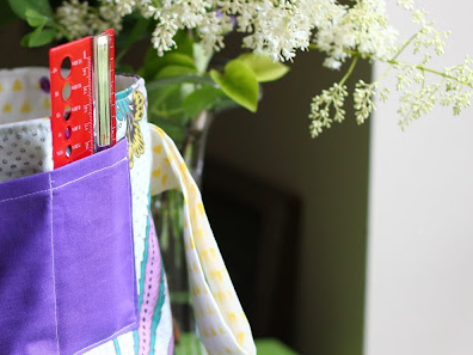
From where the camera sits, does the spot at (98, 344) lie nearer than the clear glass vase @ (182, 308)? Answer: yes
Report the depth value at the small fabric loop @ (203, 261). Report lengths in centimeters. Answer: Roughly 88.9 cm.
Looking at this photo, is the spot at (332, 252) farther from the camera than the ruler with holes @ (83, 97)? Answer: yes
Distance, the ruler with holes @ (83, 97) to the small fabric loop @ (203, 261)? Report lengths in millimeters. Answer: Just about 161 mm.
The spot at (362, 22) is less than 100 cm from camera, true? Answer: yes
